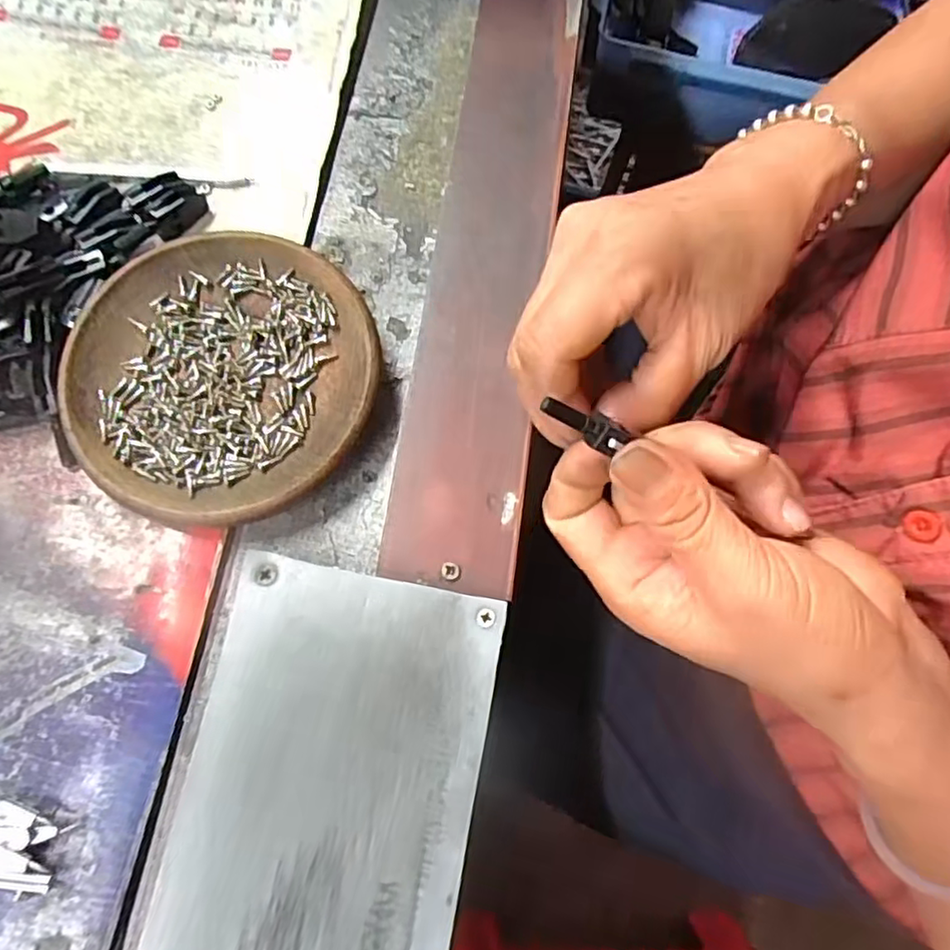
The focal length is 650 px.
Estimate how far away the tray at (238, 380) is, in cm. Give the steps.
Edges: (58, 376), (381, 376)
Real size ≈ 12.4 cm
Apparent size = 381 − 58 = 323 px
Distance from the camera = focal length × real size / apparent size = 650 × 12.4 / 323 = 25.0 cm
